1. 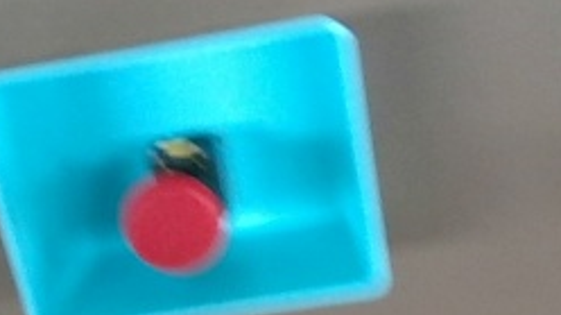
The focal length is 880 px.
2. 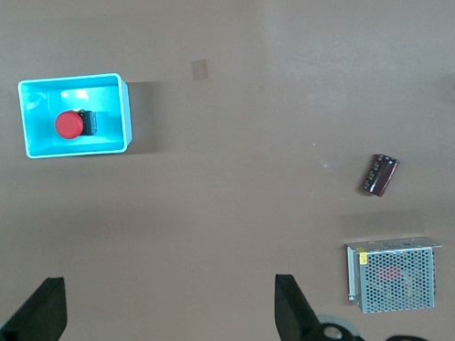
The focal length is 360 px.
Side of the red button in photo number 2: left.
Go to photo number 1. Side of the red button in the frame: left.
